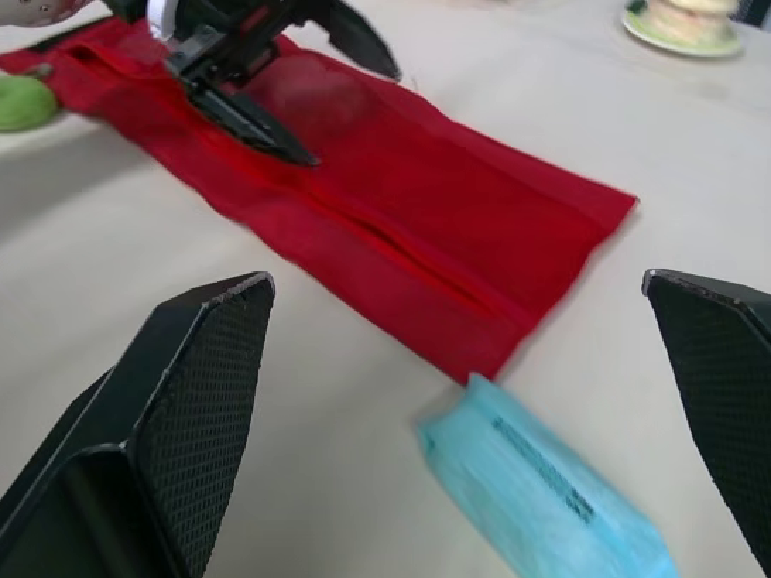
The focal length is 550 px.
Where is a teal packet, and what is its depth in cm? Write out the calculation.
Position in the image: (575, 541)
Edge pixels: (501, 553), (588, 466)
Apparent span = sqrt((588 - 501)**2 + (553 - 466)**2) = 123 px
Actual span ~ 4.4 cm
Distance = focal length * actual span / apparent span = 550 * 4.4 / 123 = 19.7 cm
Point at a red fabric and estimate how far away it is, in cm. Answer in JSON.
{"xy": [452, 238], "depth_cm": 31.3}
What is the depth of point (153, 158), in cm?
36.2
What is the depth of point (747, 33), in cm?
57.0
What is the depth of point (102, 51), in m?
0.427
